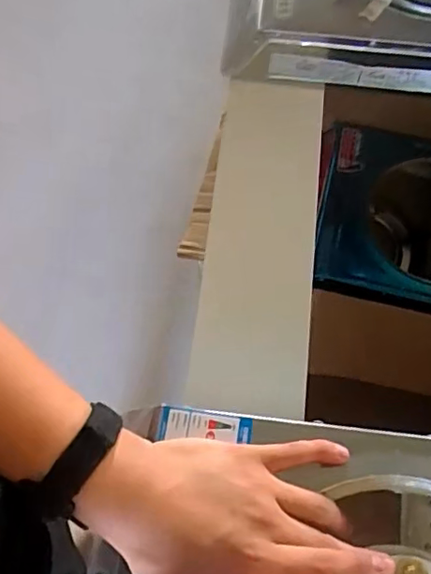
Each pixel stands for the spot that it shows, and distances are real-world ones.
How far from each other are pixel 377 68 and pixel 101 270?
5.759ft

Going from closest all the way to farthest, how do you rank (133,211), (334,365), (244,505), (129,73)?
(244,505)
(334,365)
(129,73)
(133,211)

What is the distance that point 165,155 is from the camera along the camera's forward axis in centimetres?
177.1

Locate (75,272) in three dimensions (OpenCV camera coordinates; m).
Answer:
(-0.560, -0.063, 2.295)

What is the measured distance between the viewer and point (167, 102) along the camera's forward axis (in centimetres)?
168.9

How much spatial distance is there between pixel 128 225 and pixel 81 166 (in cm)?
26.4

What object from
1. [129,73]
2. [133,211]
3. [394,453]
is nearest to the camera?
[394,453]

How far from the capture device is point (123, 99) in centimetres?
183.2

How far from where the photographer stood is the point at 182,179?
1.726 metres

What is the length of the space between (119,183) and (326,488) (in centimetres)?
169.5

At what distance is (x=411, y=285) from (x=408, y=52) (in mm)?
406

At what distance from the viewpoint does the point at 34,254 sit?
2.238 meters

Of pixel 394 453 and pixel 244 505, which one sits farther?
pixel 394 453

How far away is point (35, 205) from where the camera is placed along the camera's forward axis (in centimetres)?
217.6

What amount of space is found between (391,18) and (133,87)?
1.338 m

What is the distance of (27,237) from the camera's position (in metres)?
2.212

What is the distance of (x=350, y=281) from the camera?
2.835 ft

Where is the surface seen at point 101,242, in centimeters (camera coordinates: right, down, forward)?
(-43.1, -17.0, 216.0)

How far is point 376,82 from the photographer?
2.007 feet

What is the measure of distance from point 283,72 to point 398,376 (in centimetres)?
54.3

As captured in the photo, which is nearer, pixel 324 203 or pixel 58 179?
pixel 324 203

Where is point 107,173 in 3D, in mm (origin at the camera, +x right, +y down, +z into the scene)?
(-369, -391, 1932)

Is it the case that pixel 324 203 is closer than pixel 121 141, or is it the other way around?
pixel 324 203
